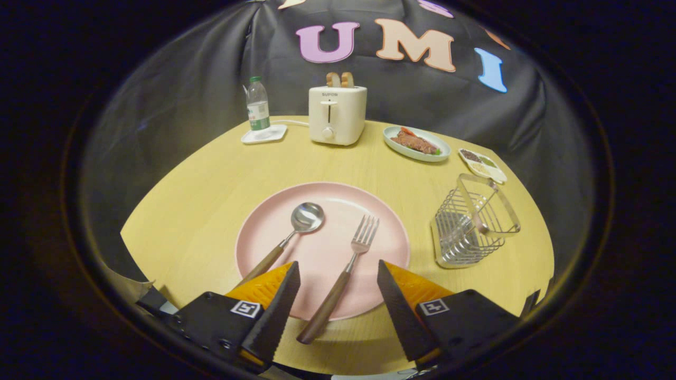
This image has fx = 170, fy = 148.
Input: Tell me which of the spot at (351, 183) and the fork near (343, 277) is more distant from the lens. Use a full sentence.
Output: For the spot at (351, 183) versus the fork near (343, 277), the deeper object is the spot at (351, 183).
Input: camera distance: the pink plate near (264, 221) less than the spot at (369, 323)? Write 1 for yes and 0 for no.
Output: 0
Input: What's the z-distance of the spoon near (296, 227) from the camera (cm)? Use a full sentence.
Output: Measured from the camera, the spoon near (296, 227) is 22.3 centimeters away.
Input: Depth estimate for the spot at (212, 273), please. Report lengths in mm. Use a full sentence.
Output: From the lens, the spot at (212, 273) is about 167 millimeters away.
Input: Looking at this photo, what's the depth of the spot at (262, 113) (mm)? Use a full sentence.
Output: In camera coordinates, the spot at (262, 113) has a depth of 400 millimeters.
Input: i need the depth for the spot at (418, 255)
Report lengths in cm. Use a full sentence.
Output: In this image, the depth of the spot at (418, 255) is roughly 20.9 centimeters.
